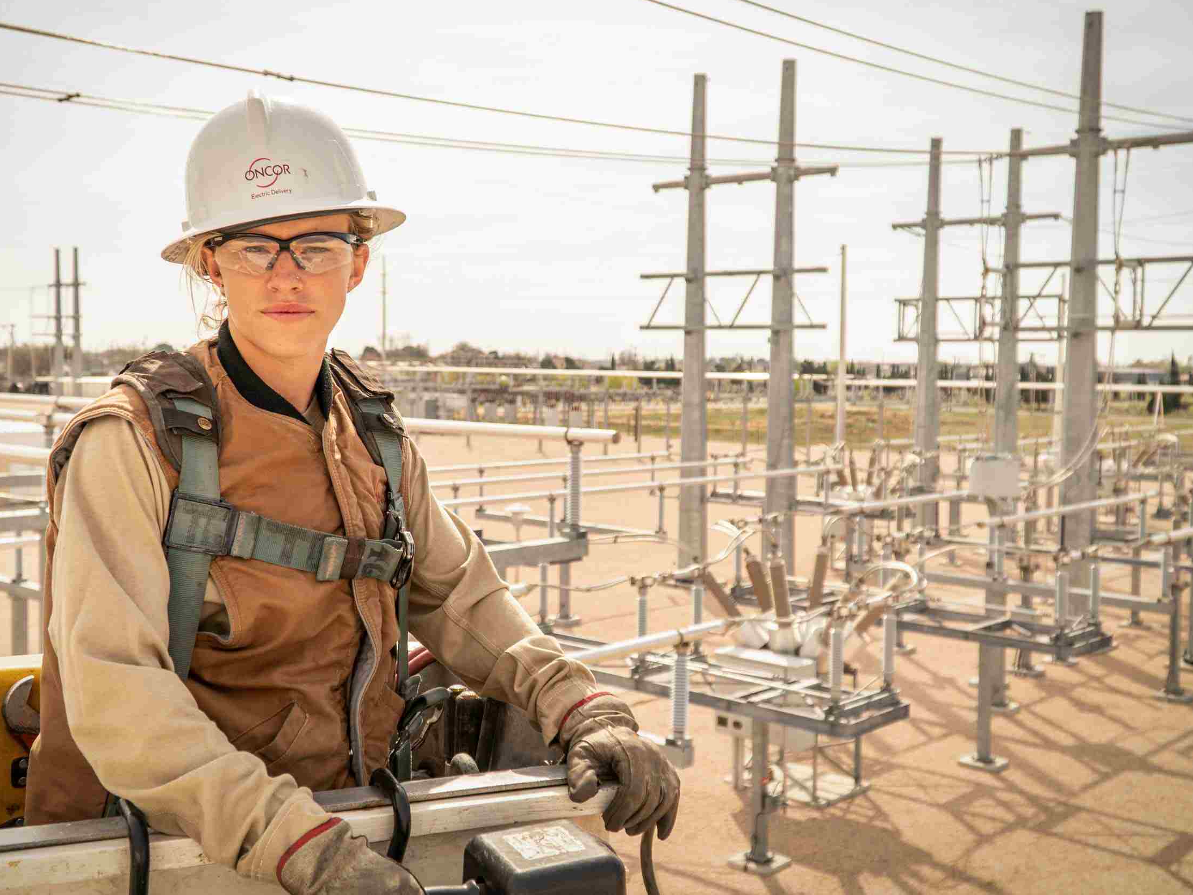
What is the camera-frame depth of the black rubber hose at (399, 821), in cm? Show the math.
Edges: (380, 768), (401, 862)
Physical size across the view ≈ 11.3 cm
Size in the image = √((401 − 380)² + (862 − 768)²) = 96 px
Focal length ≈ 1140 px
Distance from the camera = focal length × physical size / size in the image = 1140 × 11.3 / 96 = 134.2 cm
